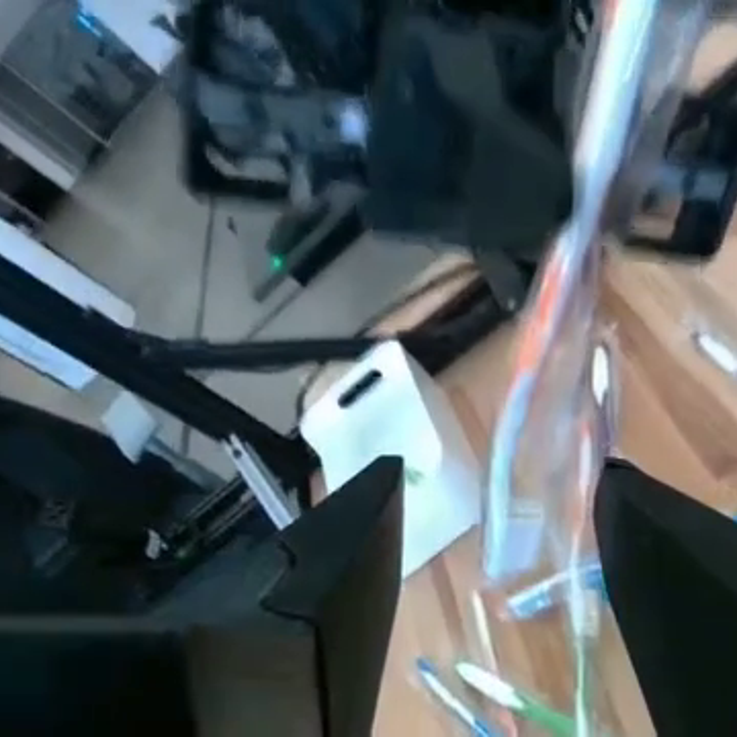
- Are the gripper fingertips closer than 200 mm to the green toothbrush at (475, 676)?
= No
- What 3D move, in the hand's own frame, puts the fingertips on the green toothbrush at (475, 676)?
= 16 mm to the right, 318 mm down and 274 mm forward
